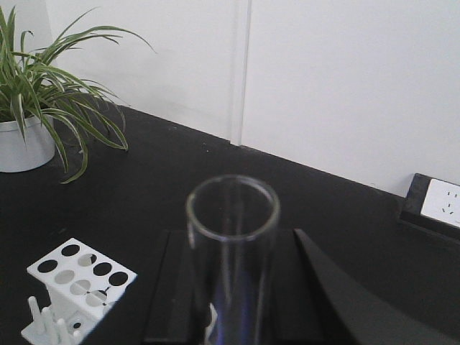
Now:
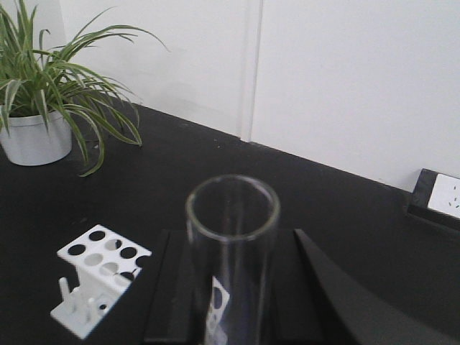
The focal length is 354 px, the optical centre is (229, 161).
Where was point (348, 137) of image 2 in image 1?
[339, 141]
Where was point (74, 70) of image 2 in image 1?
[53, 73]
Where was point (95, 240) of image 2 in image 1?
[68, 255]
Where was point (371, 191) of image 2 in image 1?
[364, 197]
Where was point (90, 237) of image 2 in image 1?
[62, 252]
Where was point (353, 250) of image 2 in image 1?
[343, 260]
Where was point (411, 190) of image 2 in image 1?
[404, 196]
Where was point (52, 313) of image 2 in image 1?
[22, 332]
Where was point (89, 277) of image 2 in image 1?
[59, 295]
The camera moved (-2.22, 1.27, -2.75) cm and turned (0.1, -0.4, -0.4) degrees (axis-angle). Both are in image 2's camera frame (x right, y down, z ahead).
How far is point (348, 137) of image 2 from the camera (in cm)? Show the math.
Match in image 1: (339, 141)
Lens distortion: small
Without the rotation = (339, 141) rotated by (-0.1, 0.4, 0.4) degrees = (342, 142)
Parallax in x = 342 − 348 = -6 px, too small to triangulate
Depth ≈ 84.4 cm
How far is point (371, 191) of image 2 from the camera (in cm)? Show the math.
Match in image 1: (364, 197)
Lens distortion: small
Without the rotation = (364, 197) rotated by (-0.1, 0.4, 0.4) degrees = (367, 199)
Parallax in y = 199 − 191 = 8 px, too small to triangulate
Depth ≈ 81.4 cm
